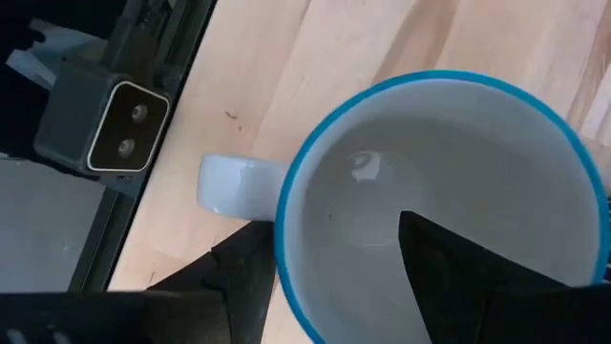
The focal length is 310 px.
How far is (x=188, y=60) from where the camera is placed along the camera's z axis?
182mm

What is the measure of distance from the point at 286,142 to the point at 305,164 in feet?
0.352

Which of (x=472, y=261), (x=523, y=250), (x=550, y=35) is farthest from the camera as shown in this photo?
(x=550, y=35)

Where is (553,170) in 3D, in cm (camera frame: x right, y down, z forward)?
(6.7, -0.1, 8.6)

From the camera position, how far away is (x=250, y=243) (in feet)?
0.258

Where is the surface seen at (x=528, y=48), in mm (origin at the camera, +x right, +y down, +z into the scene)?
(128, -73, 181)

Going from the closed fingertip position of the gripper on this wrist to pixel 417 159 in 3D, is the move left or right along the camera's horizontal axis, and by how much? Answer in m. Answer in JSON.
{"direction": "right", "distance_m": 0.037}

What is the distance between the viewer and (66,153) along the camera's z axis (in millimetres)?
131

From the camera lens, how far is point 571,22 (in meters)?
0.180

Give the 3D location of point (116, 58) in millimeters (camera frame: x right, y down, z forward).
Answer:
(-89, -52, 140)

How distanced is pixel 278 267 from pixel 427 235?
1.63 inches

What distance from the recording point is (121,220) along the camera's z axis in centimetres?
18.5

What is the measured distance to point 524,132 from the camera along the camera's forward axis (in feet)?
0.282

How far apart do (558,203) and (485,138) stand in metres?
0.027

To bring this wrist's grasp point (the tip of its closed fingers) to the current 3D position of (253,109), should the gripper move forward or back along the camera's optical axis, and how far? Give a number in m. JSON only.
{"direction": "forward", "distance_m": 0.074}

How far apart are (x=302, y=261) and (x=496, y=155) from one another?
0.234 feet

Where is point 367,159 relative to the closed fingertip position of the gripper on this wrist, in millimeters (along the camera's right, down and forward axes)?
(17, -25, 42)

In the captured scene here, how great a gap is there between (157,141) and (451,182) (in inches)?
6.05

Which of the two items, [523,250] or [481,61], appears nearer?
[523,250]

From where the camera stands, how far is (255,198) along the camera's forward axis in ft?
0.295

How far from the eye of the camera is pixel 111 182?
0.180 meters

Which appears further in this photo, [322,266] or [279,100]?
[279,100]

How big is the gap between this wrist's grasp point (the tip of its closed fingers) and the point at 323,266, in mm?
20

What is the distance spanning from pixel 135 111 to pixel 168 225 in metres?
0.072

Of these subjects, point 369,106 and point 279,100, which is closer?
point 369,106

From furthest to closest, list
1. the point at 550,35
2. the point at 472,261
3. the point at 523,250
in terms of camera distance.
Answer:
the point at 550,35 > the point at 523,250 > the point at 472,261

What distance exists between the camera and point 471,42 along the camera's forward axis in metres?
0.181
